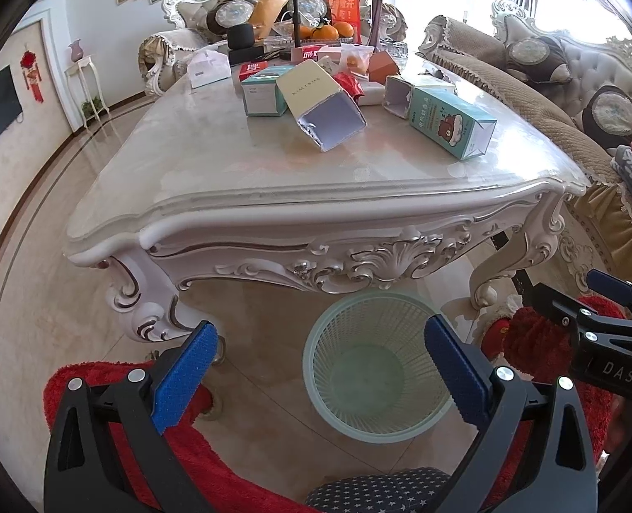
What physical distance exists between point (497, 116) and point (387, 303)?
0.40 m

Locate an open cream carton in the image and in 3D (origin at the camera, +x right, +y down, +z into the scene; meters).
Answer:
(321, 104), at (0.004, -0.116, 0.171)

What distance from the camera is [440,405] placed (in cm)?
29.8

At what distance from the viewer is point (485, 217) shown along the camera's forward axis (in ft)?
0.95

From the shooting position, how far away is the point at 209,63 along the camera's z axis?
379 mm

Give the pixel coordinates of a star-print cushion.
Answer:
(379, 498)

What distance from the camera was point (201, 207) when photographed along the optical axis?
18.6 cm

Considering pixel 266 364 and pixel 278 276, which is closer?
pixel 278 276

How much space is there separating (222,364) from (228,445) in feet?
0.68

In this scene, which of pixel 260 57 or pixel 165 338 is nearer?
pixel 165 338

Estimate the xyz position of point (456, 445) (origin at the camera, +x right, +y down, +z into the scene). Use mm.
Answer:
(329, 452, 410)

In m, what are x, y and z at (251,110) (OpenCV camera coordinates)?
(-0.078, -0.174, 0.262)

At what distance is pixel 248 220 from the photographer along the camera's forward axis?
0.19 metres

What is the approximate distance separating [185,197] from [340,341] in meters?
0.40

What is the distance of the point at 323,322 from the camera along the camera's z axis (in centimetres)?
38.1

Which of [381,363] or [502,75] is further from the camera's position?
[502,75]

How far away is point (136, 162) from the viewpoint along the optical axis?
23.1 centimetres

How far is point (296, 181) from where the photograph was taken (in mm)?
191

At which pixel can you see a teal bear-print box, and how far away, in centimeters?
(451, 121), 19.1 centimeters

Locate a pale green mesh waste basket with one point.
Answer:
(375, 369)

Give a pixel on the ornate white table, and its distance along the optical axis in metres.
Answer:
(279, 200), 0.187 metres

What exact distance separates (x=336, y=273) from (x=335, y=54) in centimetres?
31.3
